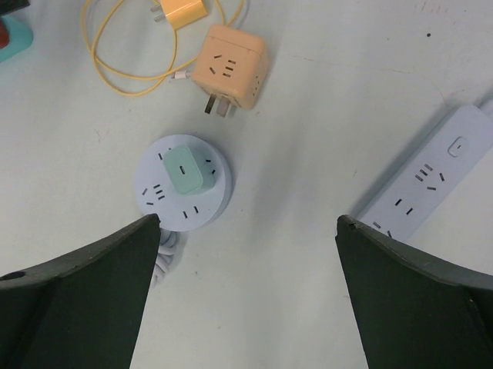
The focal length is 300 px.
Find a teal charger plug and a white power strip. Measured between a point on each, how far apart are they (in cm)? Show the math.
Teal charger plug: pixel (189, 171), depth ≈ 26.2 cm
White power strip: pixel (461, 140), depth ≈ 26.6 cm
Difference across the image ≈ 24.3 cm
Depth difference = 26.6 - 26.2 = 0.4 cm
Straight-line distance = √(difference across the image² + depth difference²) = √(24.3² + 0.4²) = 24.3 cm
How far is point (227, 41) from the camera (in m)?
0.271
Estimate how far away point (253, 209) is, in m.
0.324
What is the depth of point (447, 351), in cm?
6.7
